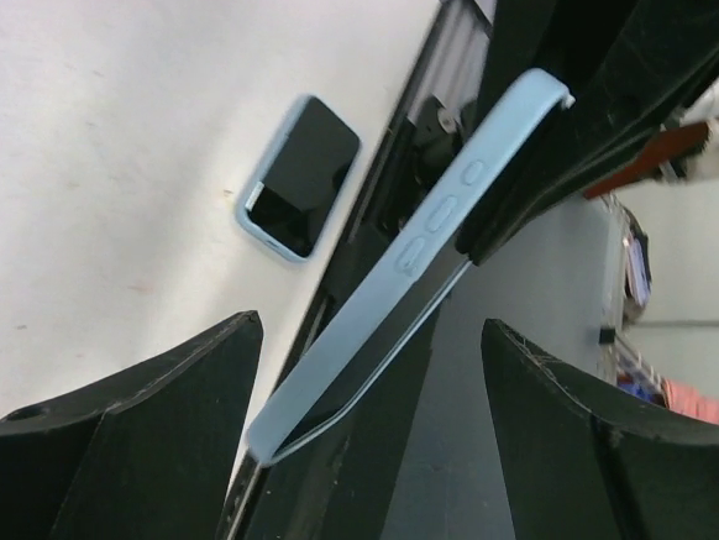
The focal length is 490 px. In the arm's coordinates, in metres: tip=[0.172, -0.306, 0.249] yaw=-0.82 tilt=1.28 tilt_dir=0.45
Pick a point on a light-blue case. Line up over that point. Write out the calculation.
Light-blue case: at (534, 93)
Going straight down, the gripper lands at: (369, 327)
Error right in the image ~ 0.010 m
Error up in the image ~ 0.060 m
Image right, in the arm's axes = (cos(yaw), sin(yaw)) = (cos(-0.82), sin(-0.82)) = (0.682, -0.731)
Image up, in the arm's axes = (-sin(yaw), cos(yaw)) = (0.731, 0.682)
Move = error right * image right + error up * image up = 0.010 * (0.682, -0.731) + 0.060 * (0.731, 0.682) = (0.051, 0.034) m
New position = tip + move = (0.172, -0.306) + (0.051, 0.034) = (0.223, -0.272) m
Distance to move = sqrt(0.051**2 + 0.034**2) = 0.061 m
Lined up before moving (within 0.02 m)? 0.061 >= 0.02, so no
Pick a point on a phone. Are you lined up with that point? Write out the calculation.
Phone: at (287, 200)
Going straight down, the gripper lands at: (369, 327)
Error right in the image ~ 0.098 m (measured in the arm's xy plane; from this camera angle, the point appears left of the landing spot)
Error up in the image ~ 0.142 m
Image right, in the arm's axes = (cos(yaw), sin(yaw)) = (cos(-0.82), sin(-0.82)) = (0.682, -0.731)
Image up, in the arm's axes = (-sin(yaw), cos(yaw)) = (0.731, 0.682)
Move = error right * image right + error up * image up = 0.098 * (0.682, -0.731) + 0.142 * (0.731, 0.682) = (0.171, 0.025) m
New position = tip + move = (0.172, -0.306) + (0.171, 0.025) = (0.343, -0.281) m
Distance to move = sqrt(0.171**2 + 0.025**2) = 0.173 m
Lined up (within 0.02 m)? 0.173 >= 0.02, so no
